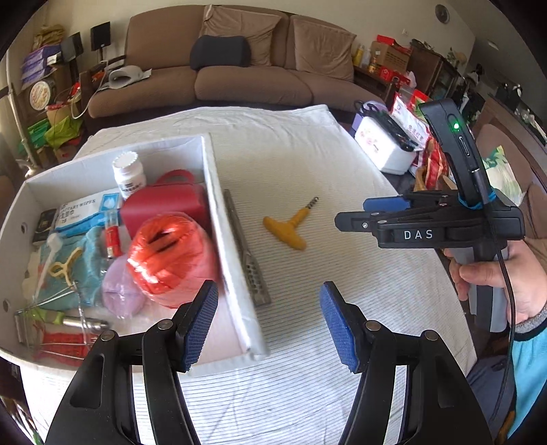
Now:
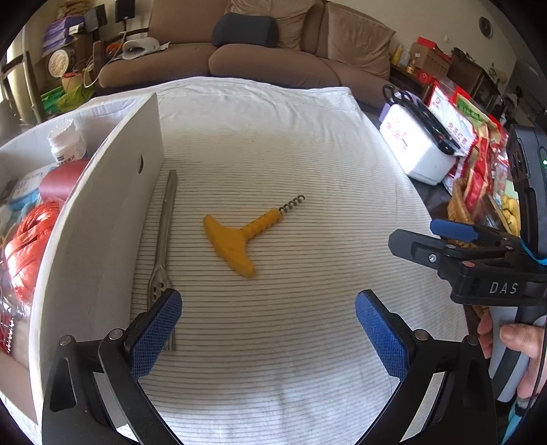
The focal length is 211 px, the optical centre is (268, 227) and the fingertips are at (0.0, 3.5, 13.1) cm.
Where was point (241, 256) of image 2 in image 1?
[295, 237]
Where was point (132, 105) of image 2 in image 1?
[192, 141]
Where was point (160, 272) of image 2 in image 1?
[247, 256]
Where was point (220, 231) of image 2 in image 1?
[278, 225]
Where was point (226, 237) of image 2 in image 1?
[283, 227]
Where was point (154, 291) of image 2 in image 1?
[248, 268]
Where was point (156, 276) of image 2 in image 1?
[246, 259]
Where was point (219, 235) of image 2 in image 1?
[279, 227]
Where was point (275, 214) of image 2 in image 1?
[304, 210]
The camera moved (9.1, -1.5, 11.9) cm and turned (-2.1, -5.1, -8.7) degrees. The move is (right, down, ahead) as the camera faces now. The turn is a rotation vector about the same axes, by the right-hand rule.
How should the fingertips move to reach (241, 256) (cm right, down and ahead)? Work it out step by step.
Match in image 1: (295, 237)
Lens distortion: small
Corrected for the turn = (295, 237) rotated by (2.1, 5.1, 8.7) degrees = (313, 235)
Shift in x = 313 - 241 = 72 px
Pixels from centre = 313 - 268 = 45 px
Depth = (focal length × move right - pixels from centre × move ahead) / shift = (211 × 9.1 - 45 × 11.9) / 72 = (1920.1 - 535.5) / 72 = 1384.6 / 72 = 19.2 cm
Right of the camera = (x - centre x) × depth / focal length = (241 - 268) × 19.2 / 211 = -2.5 cm
Down from the camera = (y - centre y) × depth / focal length = (256 - 227) × 19.2 / 211 = 2.6 cm
Offset = (right, down, depth) - fingertips = (-2.5, 2.6, 19.2) - (0.0, 3.5, 13.1) = (-2.5, -0.9, 6.1) cm
Would closing now pinch that exact spot? no
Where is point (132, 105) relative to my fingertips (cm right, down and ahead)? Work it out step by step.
Match in image 1: (192, 141)
Lens distortion: too large to triangulate
Depth ≈ 18.2 cm
Right of the camera ≈ -16.4 cm
Down from the camera ≈ -14.6 cm
Offset = (right, down, depth) - fingertips = (-16.4, -14.6, 18.2) - (0.0, 3.5, 13.1) = (-16.4, -18.1, 5.1) cm
Would closing now pinch that exact spot? no
